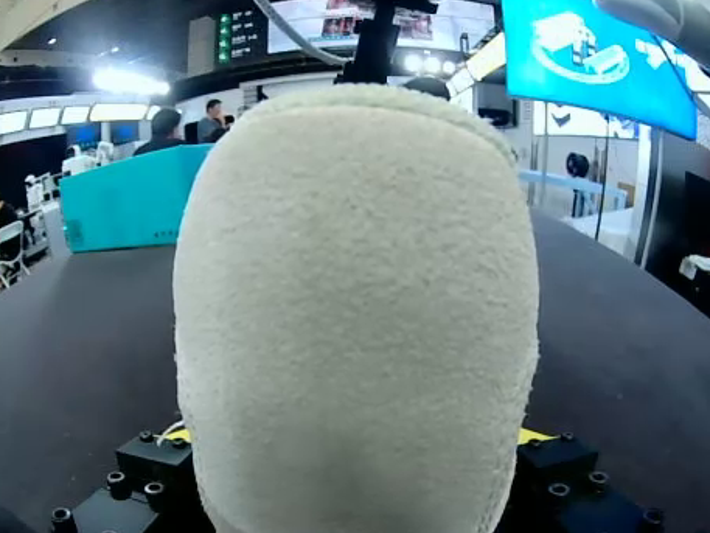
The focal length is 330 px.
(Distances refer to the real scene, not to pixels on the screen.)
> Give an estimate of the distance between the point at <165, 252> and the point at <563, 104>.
Between the point at <165, 252> and the point at <563, 104>, the distance is 1.657m.
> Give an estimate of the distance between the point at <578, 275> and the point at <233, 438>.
Between the point at <578, 275> and the point at <233, 438>, the distance is 0.379m.
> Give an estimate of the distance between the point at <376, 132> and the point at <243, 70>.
Between the point at <376, 132> and the point at <243, 70>, the distance is 6.614m.
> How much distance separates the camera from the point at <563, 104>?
The distance from the camera to the point at <563, 104> is 1.194m.
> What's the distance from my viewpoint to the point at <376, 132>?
From the lens, the point at <376, 132> is about 0.046m away.
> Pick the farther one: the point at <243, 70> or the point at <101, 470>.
Of the point at <243, 70> and the point at <101, 470>, the one with the larger depth is the point at <243, 70>.
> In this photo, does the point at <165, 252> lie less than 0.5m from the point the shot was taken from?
Yep
